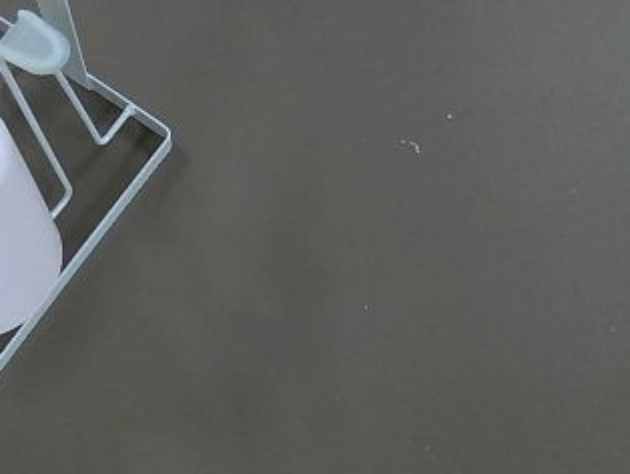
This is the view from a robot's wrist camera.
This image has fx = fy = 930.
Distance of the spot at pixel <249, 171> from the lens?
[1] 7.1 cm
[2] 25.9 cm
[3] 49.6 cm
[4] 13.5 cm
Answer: 3
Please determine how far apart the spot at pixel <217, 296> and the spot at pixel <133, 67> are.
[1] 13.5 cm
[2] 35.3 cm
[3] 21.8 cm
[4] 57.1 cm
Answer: 1
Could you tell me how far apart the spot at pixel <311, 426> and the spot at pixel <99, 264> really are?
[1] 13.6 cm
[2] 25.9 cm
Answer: 1
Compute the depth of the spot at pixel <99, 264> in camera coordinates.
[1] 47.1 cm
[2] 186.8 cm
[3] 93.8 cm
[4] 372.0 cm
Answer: 1
